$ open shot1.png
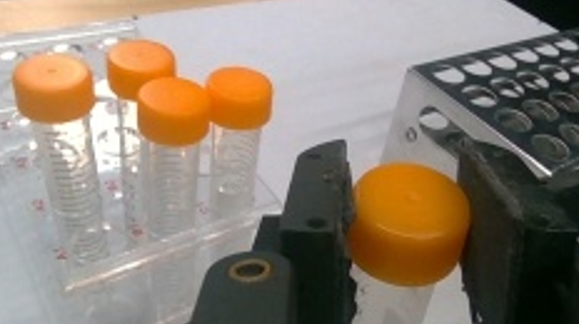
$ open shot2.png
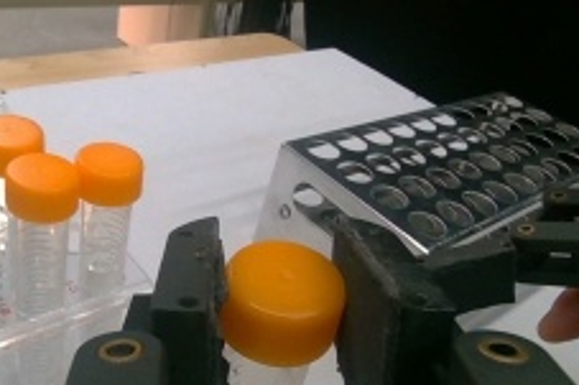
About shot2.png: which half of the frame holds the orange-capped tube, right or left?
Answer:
left
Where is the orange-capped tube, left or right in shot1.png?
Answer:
left
